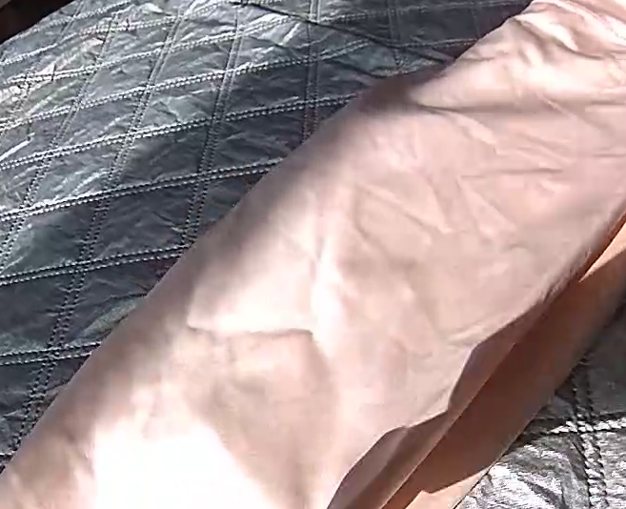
- Estimate the distance between the camera and the point at (523, 375). Reply in plain English.
- Close to 22.4 centimetres.
- distance the point at (275, 437) and the point at (604, 234)
Reply in plain English.
- Best guess: 15.5 centimetres.
- 35 centimetres — is the point at (593, 262) closer than that to the camera?
- yes
- Distance of the point at (49, 93) from the lens? Reply in plain English.
- About 44.6 centimetres from the camera.
- For the log: distance between the point at (593, 262) and the point at (49, 93)? Reply in plain English.
- The distance is about 35.6 centimetres.
- What is the depth value of the point at (275, 437)? Reply in plain English.
- The camera is 16.8 centimetres from the point at (275, 437).
